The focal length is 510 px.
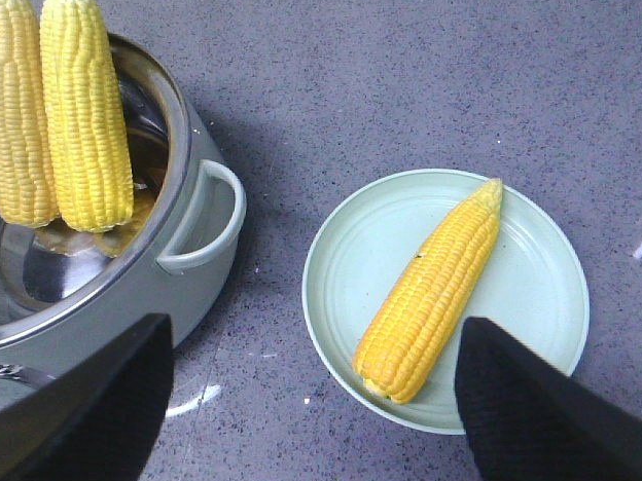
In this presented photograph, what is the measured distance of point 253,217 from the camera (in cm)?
44.2

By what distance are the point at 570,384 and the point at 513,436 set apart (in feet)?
0.04

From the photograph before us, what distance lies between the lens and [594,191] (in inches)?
16.38

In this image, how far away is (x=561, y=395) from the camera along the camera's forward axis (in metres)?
0.09

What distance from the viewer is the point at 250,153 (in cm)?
47.1

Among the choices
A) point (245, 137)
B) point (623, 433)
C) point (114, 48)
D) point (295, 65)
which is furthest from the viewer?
point (295, 65)

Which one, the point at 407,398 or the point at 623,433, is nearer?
the point at 623,433

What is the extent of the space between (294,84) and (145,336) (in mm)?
438

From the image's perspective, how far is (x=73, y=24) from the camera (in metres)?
0.32

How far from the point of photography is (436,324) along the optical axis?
1.086 ft

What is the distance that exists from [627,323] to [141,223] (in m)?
0.36

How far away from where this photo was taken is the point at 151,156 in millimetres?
404

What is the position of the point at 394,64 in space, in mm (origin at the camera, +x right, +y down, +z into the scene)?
(73, -174, 502)

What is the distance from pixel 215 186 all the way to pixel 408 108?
0.23 m

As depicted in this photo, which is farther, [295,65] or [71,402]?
[295,65]

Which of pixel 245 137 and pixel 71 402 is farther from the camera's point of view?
pixel 245 137

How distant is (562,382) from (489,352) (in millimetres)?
15

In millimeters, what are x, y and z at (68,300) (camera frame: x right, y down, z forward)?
(-135, 32, 277)

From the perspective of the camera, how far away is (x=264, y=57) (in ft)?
1.72

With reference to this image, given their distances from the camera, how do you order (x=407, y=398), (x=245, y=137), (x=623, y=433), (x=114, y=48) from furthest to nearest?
1. (x=245, y=137)
2. (x=114, y=48)
3. (x=407, y=398)
4. (x=623, y=433)

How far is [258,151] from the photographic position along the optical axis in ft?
1.55

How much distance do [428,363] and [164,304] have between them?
17.1 centimetres

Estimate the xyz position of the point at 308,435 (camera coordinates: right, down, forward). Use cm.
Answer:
(-0.9, 13.5, 36.0)
